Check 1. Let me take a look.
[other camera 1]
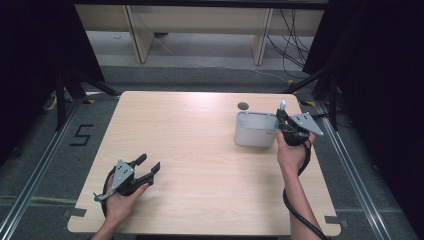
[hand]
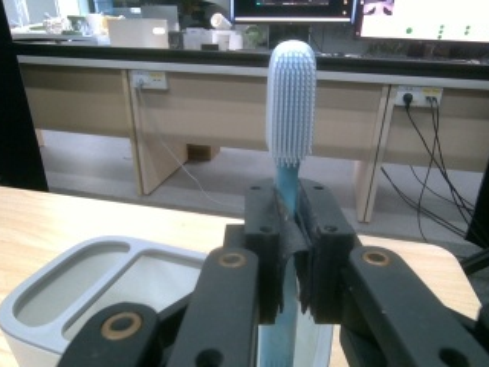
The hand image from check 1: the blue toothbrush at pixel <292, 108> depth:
0.1 m
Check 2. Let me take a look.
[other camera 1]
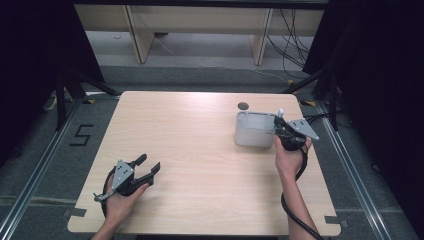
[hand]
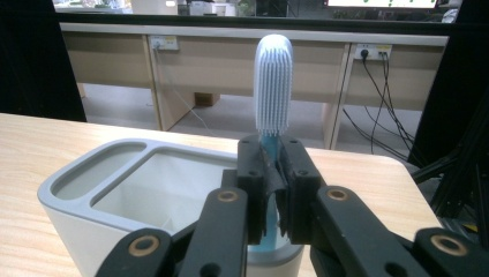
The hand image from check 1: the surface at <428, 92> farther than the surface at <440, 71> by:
0.4 m
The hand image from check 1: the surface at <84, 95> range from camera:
1.6 m
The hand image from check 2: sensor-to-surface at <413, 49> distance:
1.2 m
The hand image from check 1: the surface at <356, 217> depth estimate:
1.7 m
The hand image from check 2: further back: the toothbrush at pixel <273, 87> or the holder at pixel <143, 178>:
the holder
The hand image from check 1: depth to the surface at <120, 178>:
2.0 m
